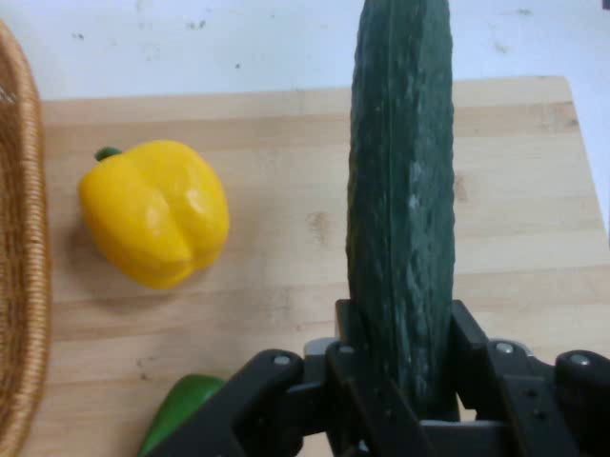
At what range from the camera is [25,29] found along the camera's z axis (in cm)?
40.7

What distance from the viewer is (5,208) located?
1.148 feet

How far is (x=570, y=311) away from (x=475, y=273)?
0.06 m

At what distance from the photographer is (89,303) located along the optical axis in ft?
1.14

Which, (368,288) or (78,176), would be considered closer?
(368,288)

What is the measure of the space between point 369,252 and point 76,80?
1.043 feet

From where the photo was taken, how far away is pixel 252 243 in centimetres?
36.3

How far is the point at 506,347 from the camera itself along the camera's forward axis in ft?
0.45

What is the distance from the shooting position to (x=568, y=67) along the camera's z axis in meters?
0.42

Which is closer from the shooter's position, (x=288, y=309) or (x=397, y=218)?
(x=397, y=218)

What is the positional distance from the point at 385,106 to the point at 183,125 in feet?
0.83

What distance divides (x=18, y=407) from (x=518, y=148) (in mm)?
331

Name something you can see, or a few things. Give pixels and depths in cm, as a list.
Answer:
- wooden cutting board [267, 277]: 35.7 cm
- wicker basket [19, 285]: 32.2 cm
- yellow bell pepper [157, 214]: 29.8 cm
- green bell pepper [181, 408]: 29.2 cm
- long dark green cucumber [401, 181]: 15.2 cm

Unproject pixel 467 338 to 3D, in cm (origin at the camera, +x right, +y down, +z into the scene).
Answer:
(4.0, 2.8, 14.4)

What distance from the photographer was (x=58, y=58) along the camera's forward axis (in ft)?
1.32

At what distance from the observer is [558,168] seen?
1.278 feet

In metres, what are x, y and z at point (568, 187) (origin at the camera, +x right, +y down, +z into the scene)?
(0.174, -0.027, 0.386)

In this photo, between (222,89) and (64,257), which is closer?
(64,257)
